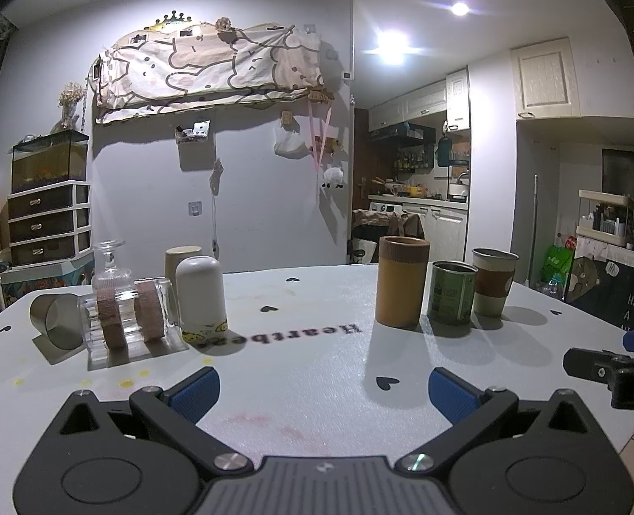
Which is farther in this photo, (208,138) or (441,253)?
(441,253)

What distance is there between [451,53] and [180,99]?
1768 mm

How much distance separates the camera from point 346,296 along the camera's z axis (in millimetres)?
564

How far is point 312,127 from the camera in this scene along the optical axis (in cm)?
127.7

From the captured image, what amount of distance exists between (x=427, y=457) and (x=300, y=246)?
1329 mm

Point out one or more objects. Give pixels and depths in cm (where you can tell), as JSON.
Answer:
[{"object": "white cup", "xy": [200, 296], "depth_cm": 36.7}, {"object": "metal cup", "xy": [53, 320], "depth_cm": 29.0}, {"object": "beige cup", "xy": [180, 258]}, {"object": "table", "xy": [308, 326], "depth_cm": 43.6}, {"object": "upturned stemmed glass", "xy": [109, 262]}]

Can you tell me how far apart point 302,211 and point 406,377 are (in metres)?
1.106

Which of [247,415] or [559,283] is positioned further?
[559,283]

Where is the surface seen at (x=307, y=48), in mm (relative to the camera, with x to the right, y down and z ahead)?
(-47, -911, 1148)

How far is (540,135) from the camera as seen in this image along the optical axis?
1.583m

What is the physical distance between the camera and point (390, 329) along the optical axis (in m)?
0.426

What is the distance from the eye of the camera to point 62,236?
86.5cm

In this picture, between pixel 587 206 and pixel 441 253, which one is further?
pixel 441 253

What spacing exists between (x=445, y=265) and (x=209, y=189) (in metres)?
1.027

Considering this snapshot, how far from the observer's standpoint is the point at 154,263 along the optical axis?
1197 millimetres

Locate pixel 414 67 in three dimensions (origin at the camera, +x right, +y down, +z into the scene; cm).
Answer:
(74.5, -152.5, 209.0)

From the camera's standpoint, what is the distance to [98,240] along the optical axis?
110.4cm

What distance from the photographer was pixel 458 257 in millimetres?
2175
